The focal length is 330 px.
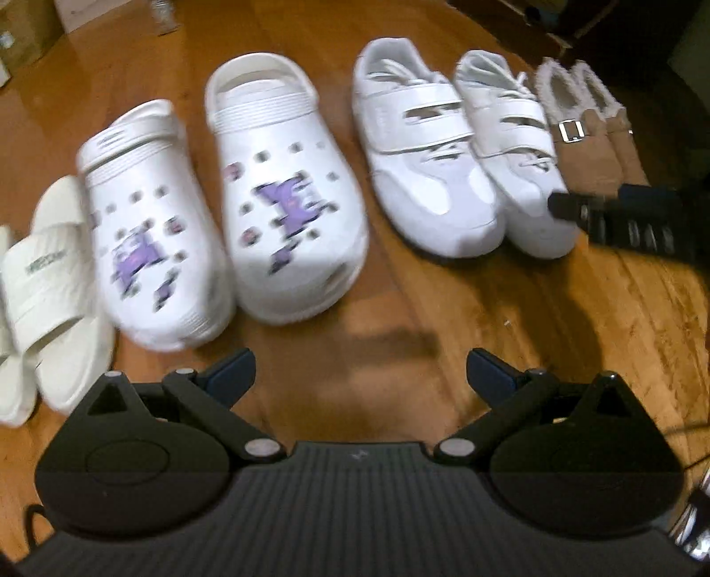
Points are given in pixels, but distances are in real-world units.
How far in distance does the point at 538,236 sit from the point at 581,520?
24.9 cm

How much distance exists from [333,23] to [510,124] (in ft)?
1.453

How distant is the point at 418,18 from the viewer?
51.3cm

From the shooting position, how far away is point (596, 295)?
0.976 feet

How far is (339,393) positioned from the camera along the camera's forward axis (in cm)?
24.4

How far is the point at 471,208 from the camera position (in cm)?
23.4

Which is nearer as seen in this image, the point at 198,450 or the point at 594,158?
the point at 198,450

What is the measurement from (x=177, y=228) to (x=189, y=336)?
7.0 centimetres

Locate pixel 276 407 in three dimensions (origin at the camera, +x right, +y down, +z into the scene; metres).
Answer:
(-0.064, 0.098, 0.234)

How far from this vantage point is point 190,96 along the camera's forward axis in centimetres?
36.4

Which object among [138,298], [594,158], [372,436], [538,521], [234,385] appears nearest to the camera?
[538,521]

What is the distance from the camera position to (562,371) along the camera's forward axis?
0.262 m

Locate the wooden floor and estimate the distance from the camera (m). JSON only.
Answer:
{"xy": [443, 311], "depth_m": 0.277}

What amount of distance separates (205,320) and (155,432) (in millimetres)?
148

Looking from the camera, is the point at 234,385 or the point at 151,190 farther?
the point at 151,190

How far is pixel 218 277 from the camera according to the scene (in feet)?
0.670

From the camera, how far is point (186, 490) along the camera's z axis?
4.3cm

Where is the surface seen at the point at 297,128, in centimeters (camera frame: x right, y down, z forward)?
(-4.2, -10.2, 20.4)
